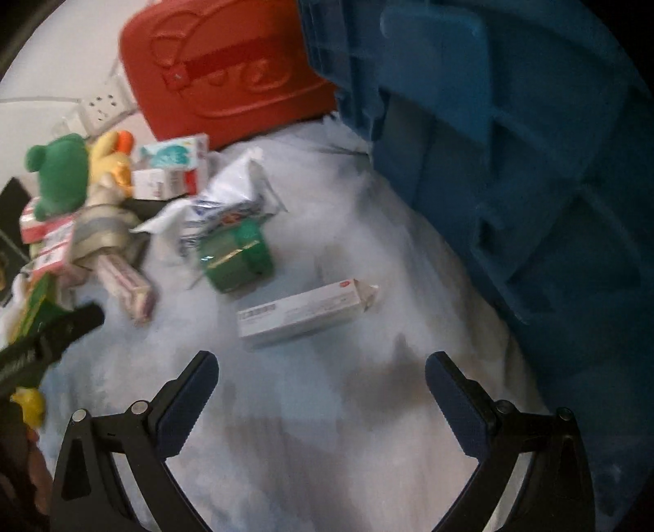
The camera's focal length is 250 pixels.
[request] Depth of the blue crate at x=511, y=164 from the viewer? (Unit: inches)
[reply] ~2 in
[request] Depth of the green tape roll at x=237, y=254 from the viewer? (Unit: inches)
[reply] ~6 in
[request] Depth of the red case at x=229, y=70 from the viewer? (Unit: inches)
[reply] ~7 in
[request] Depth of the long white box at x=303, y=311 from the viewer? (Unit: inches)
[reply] ~6 in
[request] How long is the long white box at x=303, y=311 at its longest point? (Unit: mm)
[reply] ~86 mm
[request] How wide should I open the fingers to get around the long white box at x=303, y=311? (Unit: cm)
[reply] ~2 cm
